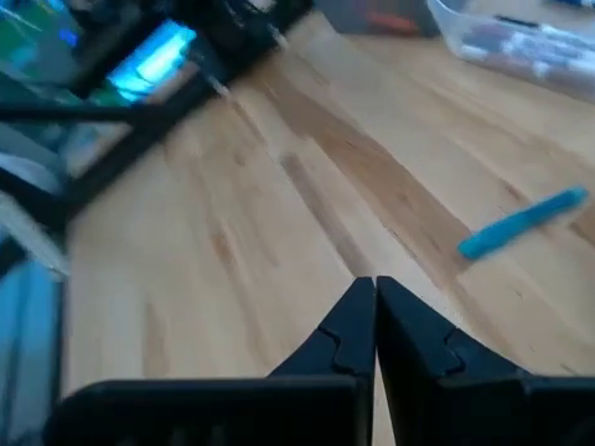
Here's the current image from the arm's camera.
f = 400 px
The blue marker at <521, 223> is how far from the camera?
Seen from the camera, the blue marker at <521, 223> lies at a depth of 0.249 meters.
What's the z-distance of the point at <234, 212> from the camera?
Measured from the camera, the point at <234, 212> is 0.432 meters away.
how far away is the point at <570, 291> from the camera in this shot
The distance from the camera to the point at <570, 291> is 0.217 meters.
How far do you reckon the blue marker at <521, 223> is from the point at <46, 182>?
A straight line from the blue marker at <521, 223> to the point at <46, 182> would be 0.629 meters long.
